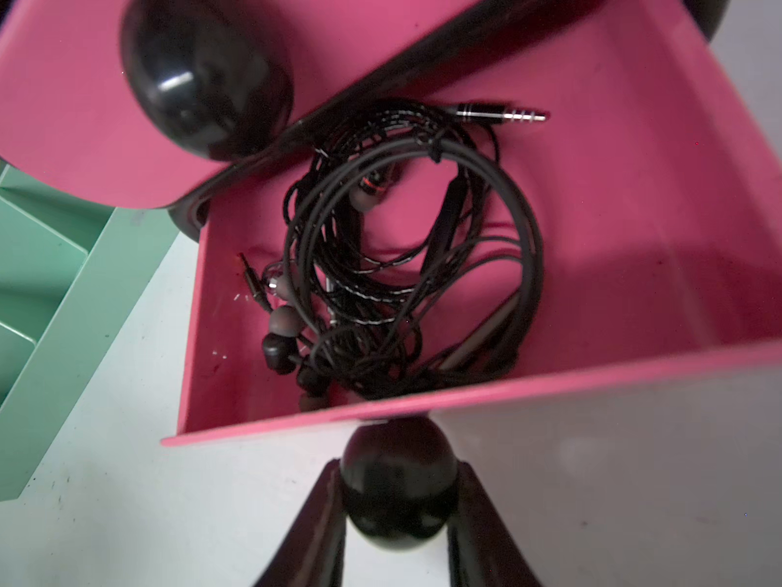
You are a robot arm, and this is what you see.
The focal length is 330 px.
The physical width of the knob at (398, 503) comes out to 3 cm.
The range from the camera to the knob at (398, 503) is 8 cm.
